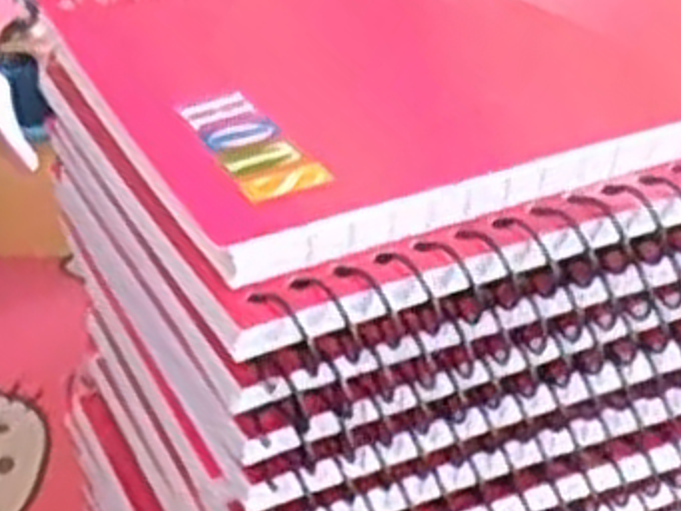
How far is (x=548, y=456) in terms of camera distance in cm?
23.8

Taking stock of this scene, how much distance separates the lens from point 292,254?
191mm

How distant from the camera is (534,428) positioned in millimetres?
232

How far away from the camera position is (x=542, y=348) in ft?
0.722

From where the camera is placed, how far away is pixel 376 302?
19.3cm

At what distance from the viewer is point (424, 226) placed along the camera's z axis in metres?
0.200
